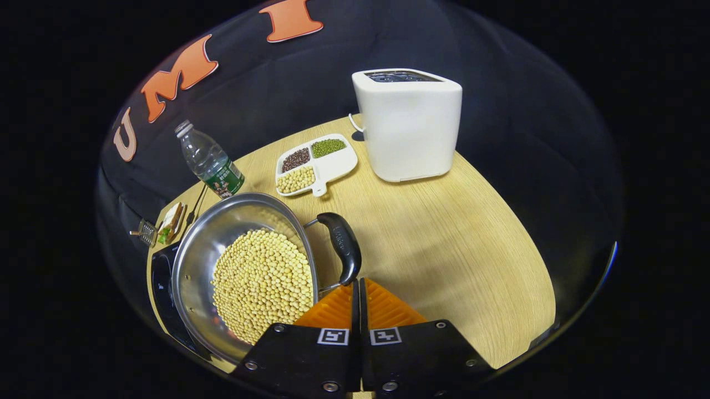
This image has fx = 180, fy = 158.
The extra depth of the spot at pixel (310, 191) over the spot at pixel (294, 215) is 106 mm.
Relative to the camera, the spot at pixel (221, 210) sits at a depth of 208 mm.
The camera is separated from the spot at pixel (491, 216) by 179 mm.
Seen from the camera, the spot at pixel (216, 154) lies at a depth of 183 mm.
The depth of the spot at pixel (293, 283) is 168 mm.
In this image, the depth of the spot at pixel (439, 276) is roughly 154 mm.
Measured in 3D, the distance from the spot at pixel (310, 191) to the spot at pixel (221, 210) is 146 mm.
